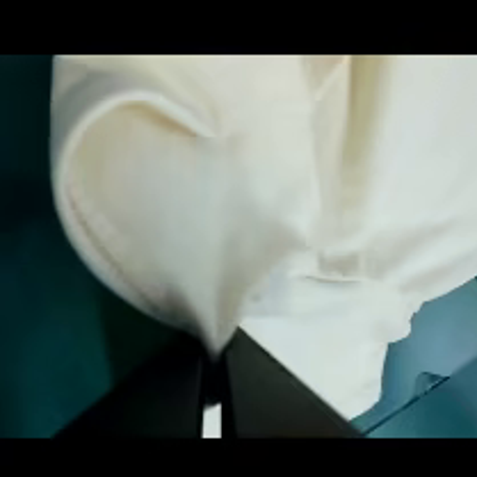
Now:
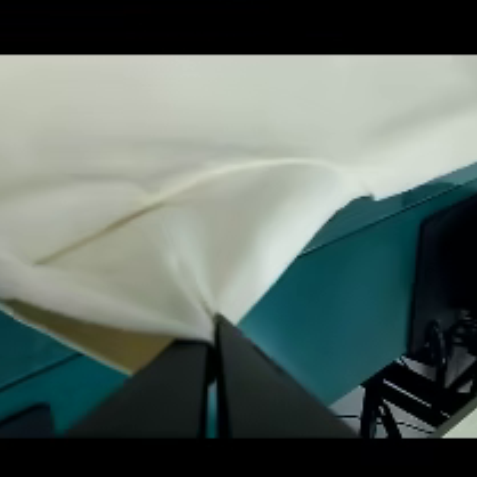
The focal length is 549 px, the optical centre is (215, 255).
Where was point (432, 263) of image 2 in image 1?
out of view
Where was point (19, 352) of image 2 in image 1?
out of view
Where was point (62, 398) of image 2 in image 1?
out of view
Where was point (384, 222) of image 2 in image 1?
out of view
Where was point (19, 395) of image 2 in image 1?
out of view
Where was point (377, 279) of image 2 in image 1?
out of view
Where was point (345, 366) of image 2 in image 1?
out of view
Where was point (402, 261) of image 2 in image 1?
out of view
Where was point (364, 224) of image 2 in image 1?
out of view
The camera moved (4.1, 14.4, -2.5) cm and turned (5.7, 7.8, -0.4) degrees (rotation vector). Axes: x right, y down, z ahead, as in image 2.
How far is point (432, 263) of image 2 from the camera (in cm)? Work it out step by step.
Same point in image 1: out of view, so can't triangulate
Depth ≈ 59.3 cm
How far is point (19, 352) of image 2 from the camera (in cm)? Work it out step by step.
Same point in image 1: out of view, so can't triangulate
Depth ≈ 31.8 cm
